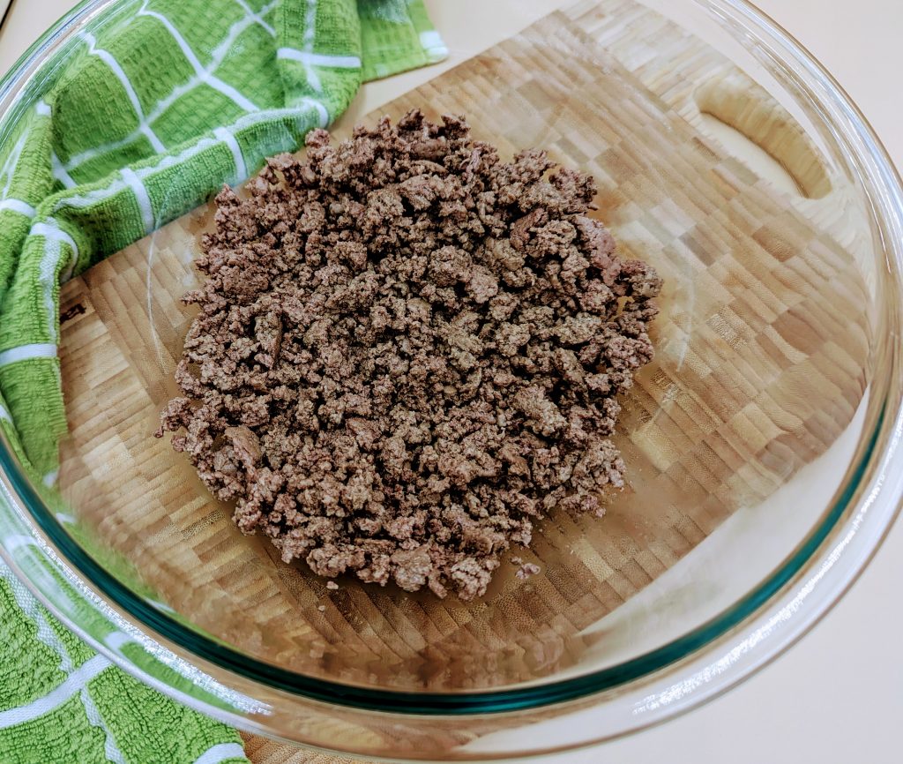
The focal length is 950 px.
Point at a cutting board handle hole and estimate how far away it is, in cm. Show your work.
Pixel: (762, 136)
Opposite edges: (703, 85), (827, 193)
Span in the image = sqrt((827 - 703)^2 + (193 - 85)^2) = 164 px
Actual span ≈ 6.8 cm
Depth = focal length * actual span / span in the image = 950 * 6.8 / 164 = 39.4 cm
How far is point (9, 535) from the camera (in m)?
0.328
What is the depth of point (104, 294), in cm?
38.7
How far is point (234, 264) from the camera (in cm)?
36.7
